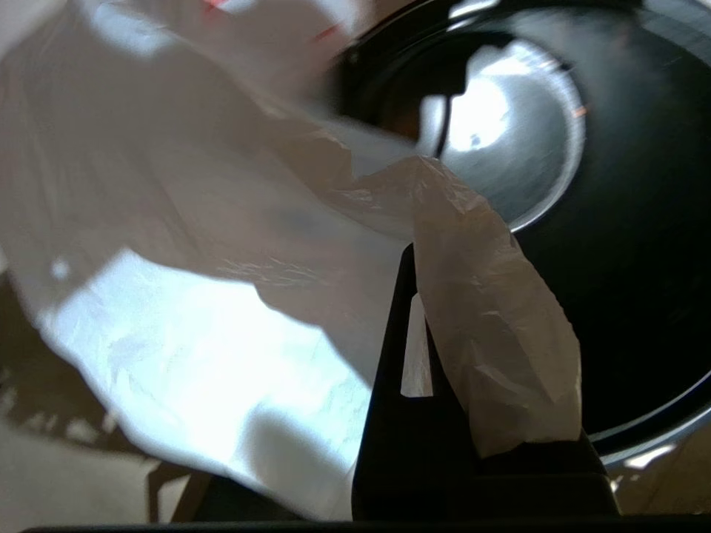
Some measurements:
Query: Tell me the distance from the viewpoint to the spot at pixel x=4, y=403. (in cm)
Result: Roughly 67.0 centimetres
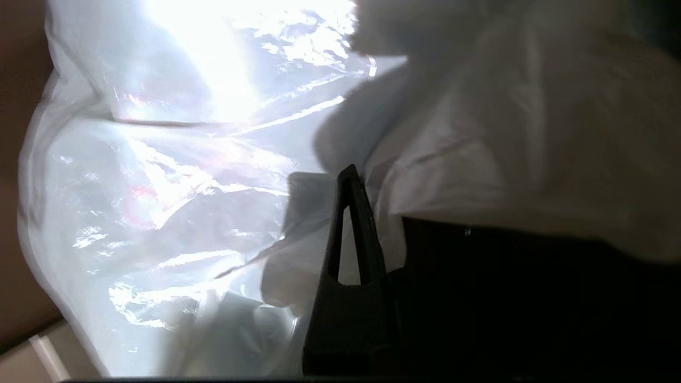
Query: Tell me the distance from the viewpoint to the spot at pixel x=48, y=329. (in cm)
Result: Roughly 52.3 centimetres
